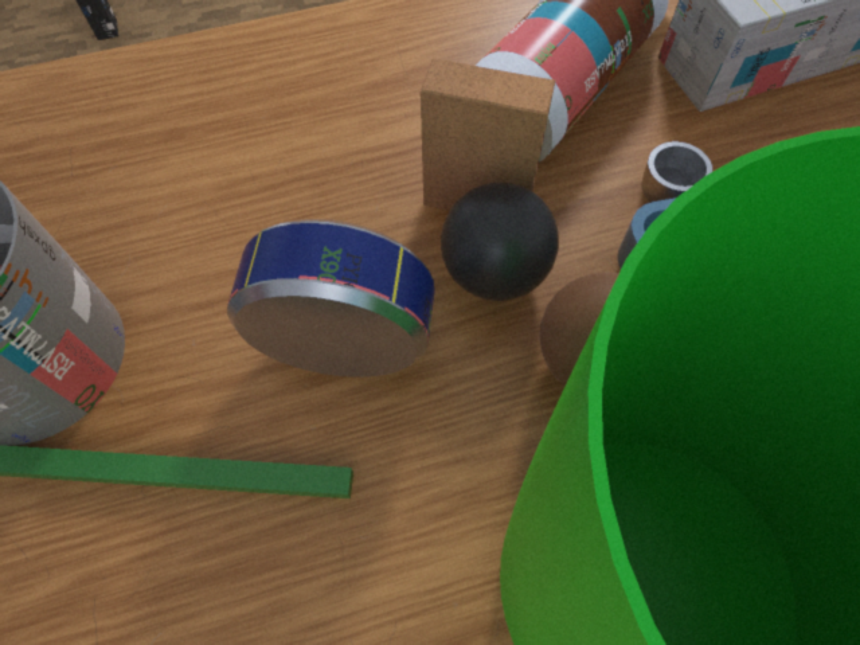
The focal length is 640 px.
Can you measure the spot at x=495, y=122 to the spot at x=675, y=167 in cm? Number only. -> 13.2
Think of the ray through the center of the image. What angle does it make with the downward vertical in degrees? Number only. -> 27
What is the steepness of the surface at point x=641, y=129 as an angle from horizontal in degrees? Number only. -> 0
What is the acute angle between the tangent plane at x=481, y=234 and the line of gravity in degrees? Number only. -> 56
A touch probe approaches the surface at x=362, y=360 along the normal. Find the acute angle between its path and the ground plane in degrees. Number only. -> 0
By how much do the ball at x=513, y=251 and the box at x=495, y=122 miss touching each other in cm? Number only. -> 0.4
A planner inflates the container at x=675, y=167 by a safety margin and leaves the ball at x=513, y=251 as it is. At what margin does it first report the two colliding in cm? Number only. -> 7.0
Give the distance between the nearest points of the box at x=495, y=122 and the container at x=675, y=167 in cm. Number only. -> 6.1
